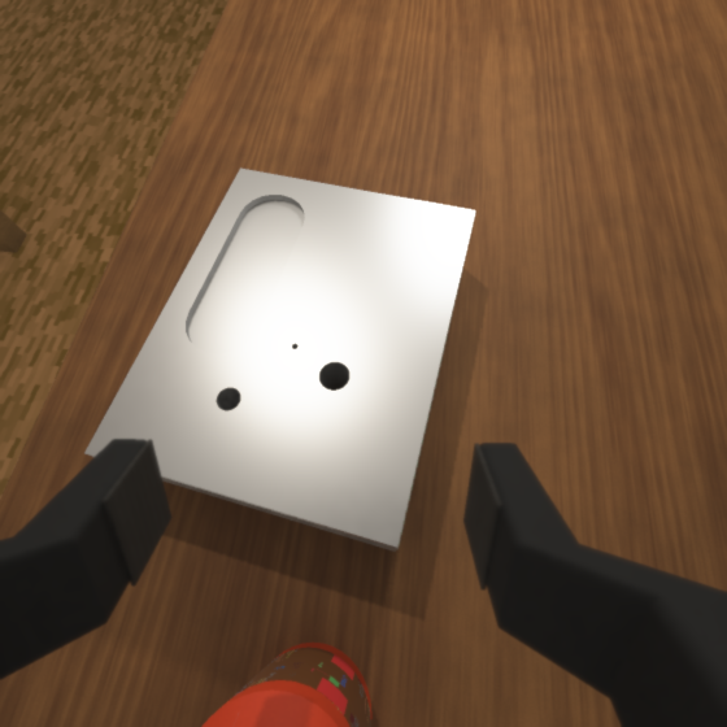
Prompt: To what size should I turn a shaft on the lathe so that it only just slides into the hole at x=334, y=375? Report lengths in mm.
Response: 16 mm

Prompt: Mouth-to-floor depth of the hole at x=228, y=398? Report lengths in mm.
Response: 21 mm

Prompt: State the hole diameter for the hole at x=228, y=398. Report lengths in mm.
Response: 13 mm

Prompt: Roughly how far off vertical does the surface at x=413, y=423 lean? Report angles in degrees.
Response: 90 deg

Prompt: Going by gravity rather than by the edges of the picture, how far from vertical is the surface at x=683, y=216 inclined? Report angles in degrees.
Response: 90 deg

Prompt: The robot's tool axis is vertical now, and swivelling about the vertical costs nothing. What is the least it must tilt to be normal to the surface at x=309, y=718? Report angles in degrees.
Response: 57 deg

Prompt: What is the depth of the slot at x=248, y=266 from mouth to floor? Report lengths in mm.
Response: 4 mm

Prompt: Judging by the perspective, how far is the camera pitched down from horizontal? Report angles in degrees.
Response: 65 deg

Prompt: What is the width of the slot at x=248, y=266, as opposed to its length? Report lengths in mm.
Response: 42 mm

